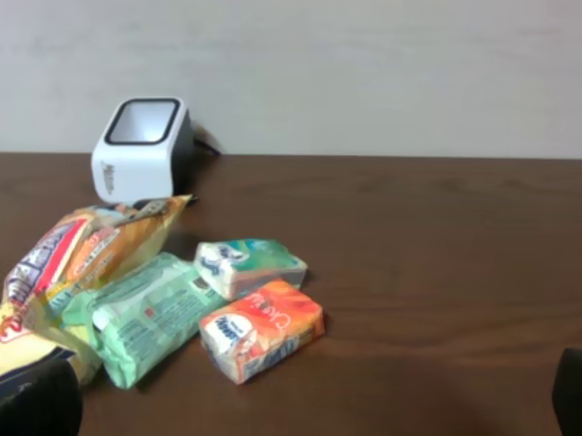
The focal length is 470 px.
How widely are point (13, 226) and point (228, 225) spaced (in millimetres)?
225

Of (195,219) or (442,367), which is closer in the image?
(442,367)

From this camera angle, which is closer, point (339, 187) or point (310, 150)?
point (339, 187)

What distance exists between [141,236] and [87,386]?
0.357 ft

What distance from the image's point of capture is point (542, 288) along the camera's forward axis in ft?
1.18

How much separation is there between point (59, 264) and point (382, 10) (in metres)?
0.42

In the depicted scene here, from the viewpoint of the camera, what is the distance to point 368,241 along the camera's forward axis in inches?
17.02

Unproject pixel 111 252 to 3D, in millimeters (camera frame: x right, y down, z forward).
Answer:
(-125, 24, 331)

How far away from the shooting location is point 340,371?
0.985 ft

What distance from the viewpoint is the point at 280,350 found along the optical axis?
0.976 feet

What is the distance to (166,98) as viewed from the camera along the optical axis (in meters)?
0.56

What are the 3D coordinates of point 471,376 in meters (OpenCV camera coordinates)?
(0.115, 0.101, 0.291)

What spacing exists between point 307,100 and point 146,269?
0.33 meters

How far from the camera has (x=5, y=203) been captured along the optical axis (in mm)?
536

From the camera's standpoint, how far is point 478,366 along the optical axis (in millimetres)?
298

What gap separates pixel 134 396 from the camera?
29.3 centimetres

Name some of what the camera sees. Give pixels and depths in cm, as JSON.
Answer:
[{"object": "teal pack", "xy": [249, 264], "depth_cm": 34.0}, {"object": "green pack", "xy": [146, 314], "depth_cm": 30.9}, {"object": "orange pack", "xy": [264, 328], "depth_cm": 29.8}, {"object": "snack bag", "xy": [52, 282], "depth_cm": 31.4}]

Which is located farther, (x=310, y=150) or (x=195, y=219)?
(x=310, y=150)
